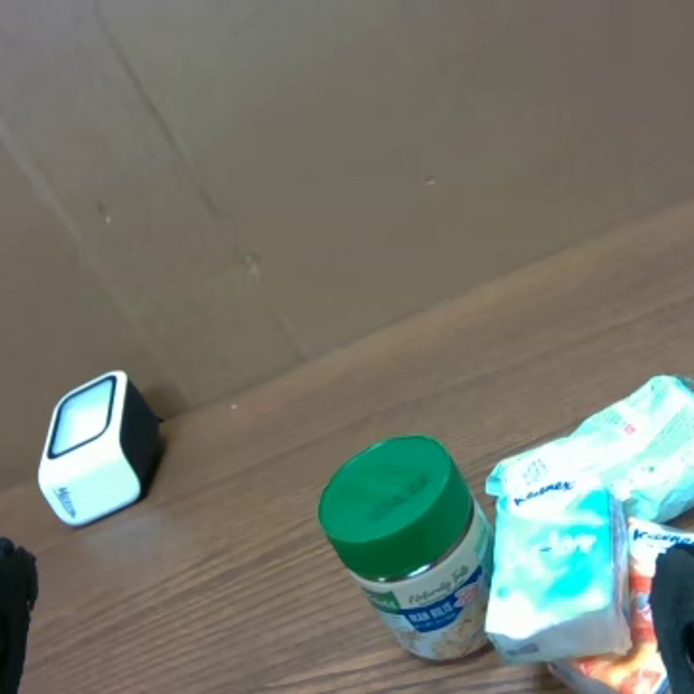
How far must the arm move sideways so the gripper is aligned with the jar?

To be in line with the jar, the fingertips should slide 1.8 centimetres to the right.

Which way and how far, on each of its three axes, should the hand travel to reach the smaller tissue pack at (560, 598)?

I can touch the smaller tissue pack at (560, 598) with my fingertips by moving 7.5 centimetres to the right, 10.9 centimetres down and 9.8 centimetres forward.

How much farther forward along the gripper's pointing direction is the jar than the fingertips?

Counting only the direction the gripper points, the jar is ahead of the jaw tips by 13.1 centimetres.

